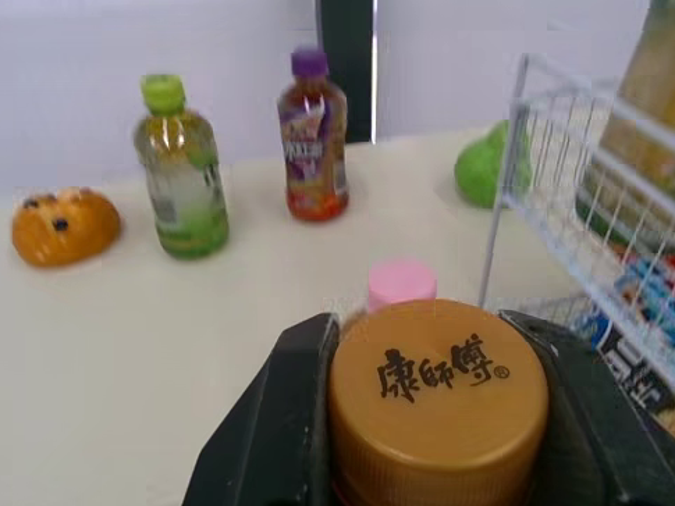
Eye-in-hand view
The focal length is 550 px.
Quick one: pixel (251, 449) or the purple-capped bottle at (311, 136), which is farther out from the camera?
The purple-capped bottle at (311, 136) is farther.

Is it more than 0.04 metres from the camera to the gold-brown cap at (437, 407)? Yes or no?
yes

